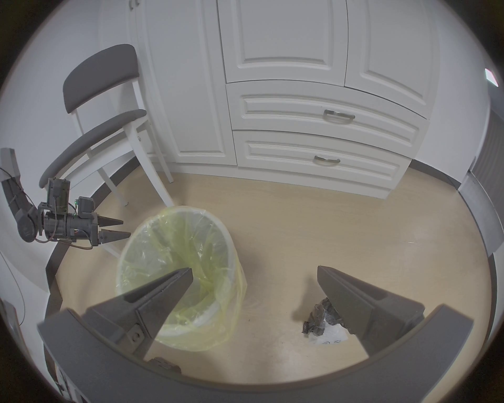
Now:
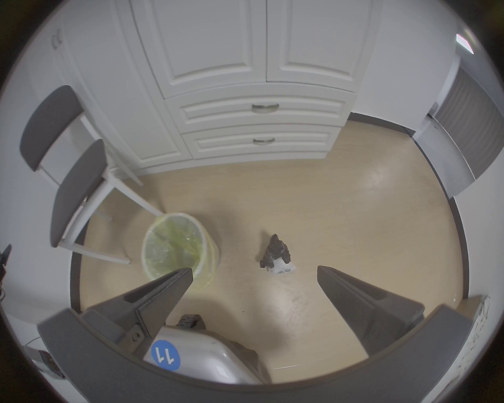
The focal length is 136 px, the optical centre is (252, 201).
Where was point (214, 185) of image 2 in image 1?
[254, 201]
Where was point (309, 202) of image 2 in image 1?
[372, 247]
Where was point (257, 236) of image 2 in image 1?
[301, 282]
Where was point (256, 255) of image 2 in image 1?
[293, 309]
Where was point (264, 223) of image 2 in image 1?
[313, 265]
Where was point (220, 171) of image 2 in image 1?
[265, 188]
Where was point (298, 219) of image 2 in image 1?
[357, 268]
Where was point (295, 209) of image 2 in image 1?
[355, 253]
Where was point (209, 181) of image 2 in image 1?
[248, 196]
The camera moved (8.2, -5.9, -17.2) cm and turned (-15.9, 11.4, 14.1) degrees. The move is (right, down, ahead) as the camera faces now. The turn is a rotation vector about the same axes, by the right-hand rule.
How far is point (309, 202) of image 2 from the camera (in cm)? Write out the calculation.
Match in image 1: (372, 247)
Lens distortion: too large to triangulate
Depth ≈ 66.7 cm
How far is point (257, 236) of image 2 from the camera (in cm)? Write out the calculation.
Match in image 1: (301, 282)
Lens distortion: too large to triangulate
Depth ≈ 60.1 cm
